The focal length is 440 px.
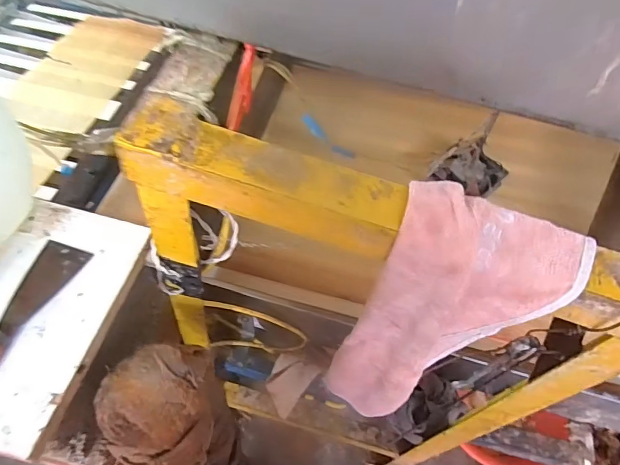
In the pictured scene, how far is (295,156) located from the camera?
0.975 ft

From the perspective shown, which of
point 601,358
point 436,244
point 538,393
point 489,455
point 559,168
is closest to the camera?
point 436,244

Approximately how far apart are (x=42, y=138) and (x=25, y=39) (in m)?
0.97

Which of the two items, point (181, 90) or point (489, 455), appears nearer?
point (181, 90)

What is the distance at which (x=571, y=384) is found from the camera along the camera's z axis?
0.40m

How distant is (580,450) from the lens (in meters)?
0.80

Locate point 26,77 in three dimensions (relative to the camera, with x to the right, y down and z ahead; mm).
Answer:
(-727, -398, 1100)

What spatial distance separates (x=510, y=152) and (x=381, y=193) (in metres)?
1.02

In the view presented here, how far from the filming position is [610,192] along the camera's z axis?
0.40 metres

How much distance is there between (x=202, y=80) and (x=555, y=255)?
0.27 meters

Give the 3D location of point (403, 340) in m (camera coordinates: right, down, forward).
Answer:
(0.080, 0.092, 0.377)

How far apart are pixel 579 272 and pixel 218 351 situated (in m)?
0.68

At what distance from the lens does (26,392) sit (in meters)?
0.32

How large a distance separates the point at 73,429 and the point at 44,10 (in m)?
1.35

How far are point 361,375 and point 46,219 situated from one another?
0.35 metres

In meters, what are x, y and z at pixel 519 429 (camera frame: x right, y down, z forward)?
(0.380, 0.358, 0.811)

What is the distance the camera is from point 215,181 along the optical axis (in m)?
0.28

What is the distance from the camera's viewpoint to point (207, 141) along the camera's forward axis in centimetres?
29.4

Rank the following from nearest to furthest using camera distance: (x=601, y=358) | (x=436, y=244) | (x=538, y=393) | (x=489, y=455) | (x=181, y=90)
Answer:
(x=436, y=244) → (x=181, y=90) → (x=601, y=358) → (x=538, y=393) → (x=489, y=455)

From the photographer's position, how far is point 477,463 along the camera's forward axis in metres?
1.16

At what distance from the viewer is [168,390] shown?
0.37 m

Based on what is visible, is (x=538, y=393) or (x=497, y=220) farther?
(x=538, y=393)
